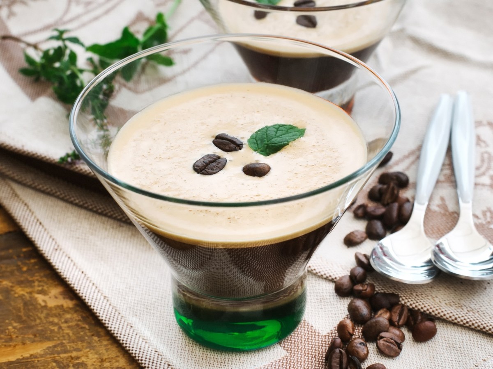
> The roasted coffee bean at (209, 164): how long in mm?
12 mm
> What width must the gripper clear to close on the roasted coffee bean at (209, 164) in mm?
7 mm
